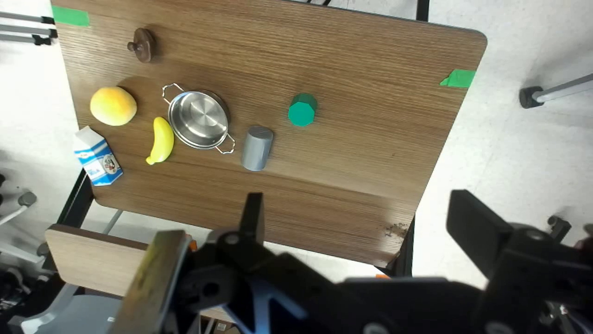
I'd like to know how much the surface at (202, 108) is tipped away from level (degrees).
About 3 degrees

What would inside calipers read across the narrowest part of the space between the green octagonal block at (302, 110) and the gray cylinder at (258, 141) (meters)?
About 0.05 m

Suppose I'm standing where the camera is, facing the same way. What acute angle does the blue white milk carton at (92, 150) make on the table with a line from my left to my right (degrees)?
About 76 degrees

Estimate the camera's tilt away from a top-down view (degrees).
About 33 degrees

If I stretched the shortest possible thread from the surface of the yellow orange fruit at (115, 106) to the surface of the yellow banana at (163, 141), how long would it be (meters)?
About 0.03 m

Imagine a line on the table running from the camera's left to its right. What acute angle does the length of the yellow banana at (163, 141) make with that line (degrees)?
About 71 degrees

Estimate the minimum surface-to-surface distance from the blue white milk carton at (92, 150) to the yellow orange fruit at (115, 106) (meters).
About 0.07 m

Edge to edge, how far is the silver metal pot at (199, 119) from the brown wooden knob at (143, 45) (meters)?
About 0.04 m

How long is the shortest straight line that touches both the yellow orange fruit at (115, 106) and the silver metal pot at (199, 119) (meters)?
About 0.05 m

